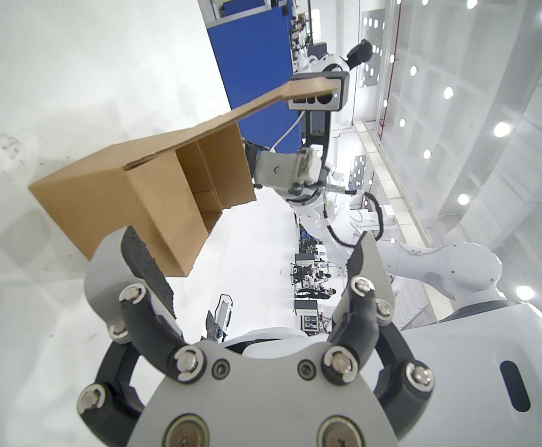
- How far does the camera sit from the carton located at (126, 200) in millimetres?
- 112 millimeters
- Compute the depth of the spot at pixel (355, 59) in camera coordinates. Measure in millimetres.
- 1829 millimeters
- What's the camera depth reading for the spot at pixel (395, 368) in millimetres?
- 66 millimeters
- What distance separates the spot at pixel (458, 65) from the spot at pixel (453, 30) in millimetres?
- 778 millimeters
